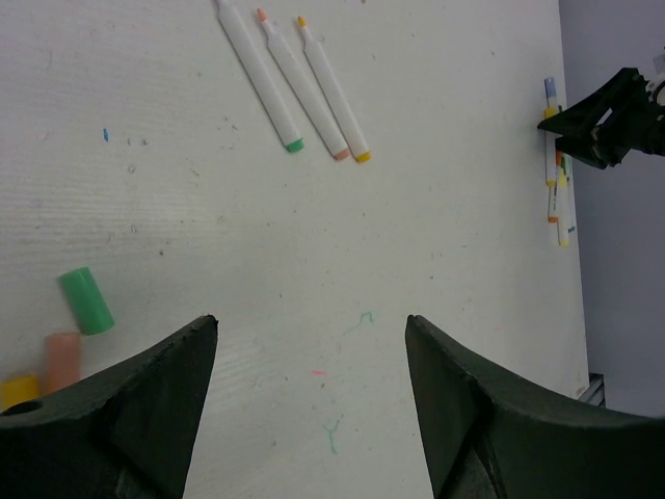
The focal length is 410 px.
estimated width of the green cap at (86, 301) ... 0.5 inches
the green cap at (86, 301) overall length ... 1.2 inches
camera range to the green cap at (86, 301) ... 7.1 inches
